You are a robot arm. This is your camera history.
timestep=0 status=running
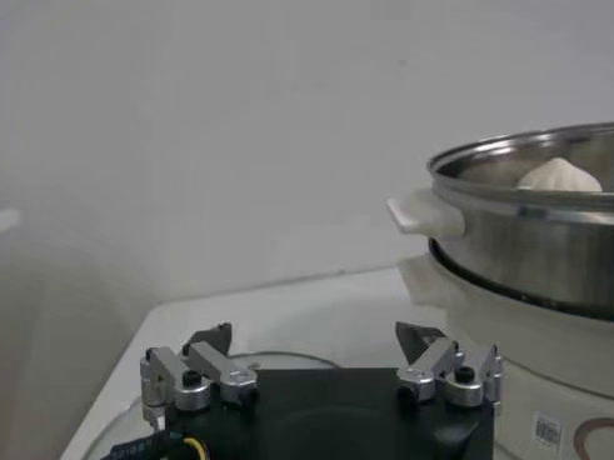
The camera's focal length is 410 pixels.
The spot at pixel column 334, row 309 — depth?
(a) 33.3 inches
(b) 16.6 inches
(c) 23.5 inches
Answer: (c)
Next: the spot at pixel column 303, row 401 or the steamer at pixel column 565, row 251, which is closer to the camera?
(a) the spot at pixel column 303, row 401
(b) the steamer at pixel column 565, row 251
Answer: (a)
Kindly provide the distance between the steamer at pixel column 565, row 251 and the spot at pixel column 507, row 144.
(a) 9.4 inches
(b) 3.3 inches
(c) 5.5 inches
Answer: (a)
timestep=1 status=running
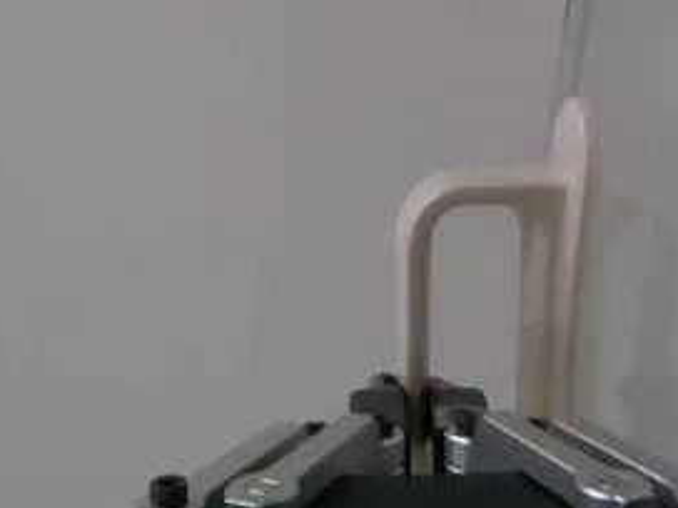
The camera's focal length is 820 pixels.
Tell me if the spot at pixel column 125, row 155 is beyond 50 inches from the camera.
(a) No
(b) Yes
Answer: (a)
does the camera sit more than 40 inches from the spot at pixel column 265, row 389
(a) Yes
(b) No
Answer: (b)
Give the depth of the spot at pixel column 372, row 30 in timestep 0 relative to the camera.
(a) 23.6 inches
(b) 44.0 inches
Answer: (a)
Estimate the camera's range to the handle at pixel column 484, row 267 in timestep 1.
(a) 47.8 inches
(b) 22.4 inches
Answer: (b)
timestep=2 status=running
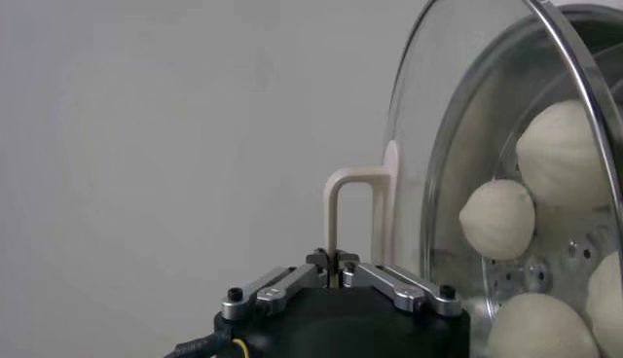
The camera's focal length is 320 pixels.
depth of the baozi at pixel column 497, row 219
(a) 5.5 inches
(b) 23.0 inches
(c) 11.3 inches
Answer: (c)
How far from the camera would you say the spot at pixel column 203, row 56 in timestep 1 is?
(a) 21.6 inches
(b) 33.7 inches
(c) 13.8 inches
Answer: (a)
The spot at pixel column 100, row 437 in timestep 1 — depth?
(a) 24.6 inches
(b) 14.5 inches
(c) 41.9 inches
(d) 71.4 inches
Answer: (a)
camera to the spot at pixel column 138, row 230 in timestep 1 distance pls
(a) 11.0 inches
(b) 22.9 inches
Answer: (b)
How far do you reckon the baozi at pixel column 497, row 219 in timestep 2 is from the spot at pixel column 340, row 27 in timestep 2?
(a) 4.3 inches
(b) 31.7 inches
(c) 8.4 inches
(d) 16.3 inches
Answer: (d)
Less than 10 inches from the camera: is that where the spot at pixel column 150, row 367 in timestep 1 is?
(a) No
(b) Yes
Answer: (a)
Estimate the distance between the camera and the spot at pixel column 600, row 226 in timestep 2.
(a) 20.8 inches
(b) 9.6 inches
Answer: (b)
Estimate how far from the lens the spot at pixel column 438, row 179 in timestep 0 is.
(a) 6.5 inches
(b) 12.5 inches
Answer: (b)
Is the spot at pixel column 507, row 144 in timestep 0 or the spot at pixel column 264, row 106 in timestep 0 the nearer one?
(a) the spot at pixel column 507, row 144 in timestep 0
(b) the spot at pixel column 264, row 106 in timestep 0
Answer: (a)
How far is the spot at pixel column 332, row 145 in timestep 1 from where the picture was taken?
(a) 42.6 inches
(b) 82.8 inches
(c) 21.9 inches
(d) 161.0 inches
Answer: (c)
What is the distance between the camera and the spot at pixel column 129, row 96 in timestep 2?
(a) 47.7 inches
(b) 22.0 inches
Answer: (b)
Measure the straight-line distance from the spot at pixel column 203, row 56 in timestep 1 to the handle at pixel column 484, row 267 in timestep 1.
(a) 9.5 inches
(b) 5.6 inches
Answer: (a)
